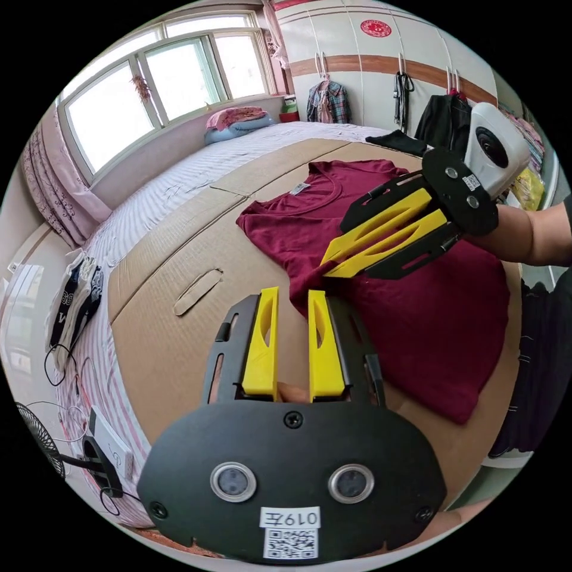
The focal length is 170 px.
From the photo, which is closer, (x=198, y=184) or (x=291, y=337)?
(x=291, y=337)

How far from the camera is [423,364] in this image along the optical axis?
20.3 centimetres

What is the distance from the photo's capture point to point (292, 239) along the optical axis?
365 mm

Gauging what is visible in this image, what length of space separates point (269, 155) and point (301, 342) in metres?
0.983

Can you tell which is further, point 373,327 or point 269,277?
point 269,277

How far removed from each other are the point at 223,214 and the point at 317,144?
815 mm

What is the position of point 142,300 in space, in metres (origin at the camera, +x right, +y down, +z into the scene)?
(-0.418, 0.030, 0.371)

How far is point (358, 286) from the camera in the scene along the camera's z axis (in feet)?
0.946

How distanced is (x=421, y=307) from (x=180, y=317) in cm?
48.7

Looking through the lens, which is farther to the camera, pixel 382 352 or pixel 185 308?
pixel 185 308

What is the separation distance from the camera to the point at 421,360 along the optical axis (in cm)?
20.7

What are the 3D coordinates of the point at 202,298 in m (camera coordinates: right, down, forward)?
(-0.187, 0.019, 0.337)

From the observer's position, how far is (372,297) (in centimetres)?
27.6

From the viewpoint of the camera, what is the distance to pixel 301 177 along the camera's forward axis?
54.9 cm

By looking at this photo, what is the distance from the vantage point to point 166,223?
567 millimetres

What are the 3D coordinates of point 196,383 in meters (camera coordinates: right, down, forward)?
(-0.165, 0.167, 0.247)

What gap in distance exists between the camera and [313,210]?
1.354ft

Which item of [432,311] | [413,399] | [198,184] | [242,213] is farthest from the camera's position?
[198,184]

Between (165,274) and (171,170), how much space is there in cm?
198.9

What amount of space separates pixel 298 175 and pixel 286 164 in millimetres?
170

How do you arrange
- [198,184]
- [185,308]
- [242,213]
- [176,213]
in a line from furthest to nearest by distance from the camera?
[198,184], [176,213], [242,213], [185,308]

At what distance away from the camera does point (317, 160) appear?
632 mm

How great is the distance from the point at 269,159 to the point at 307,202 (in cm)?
54.6
